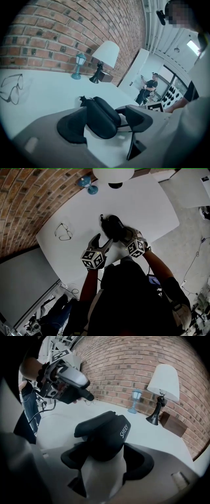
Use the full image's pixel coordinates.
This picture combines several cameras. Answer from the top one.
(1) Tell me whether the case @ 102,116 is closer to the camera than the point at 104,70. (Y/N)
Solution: Y.
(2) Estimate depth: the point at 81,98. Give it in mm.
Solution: Estimated at 193 mm.
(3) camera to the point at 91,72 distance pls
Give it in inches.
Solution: I'd estimate 21.2 in.
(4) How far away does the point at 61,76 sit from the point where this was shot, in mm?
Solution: It's 268 mm away.
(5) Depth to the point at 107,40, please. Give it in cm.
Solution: Around 42.1 cm.
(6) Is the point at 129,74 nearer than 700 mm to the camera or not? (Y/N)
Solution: N.
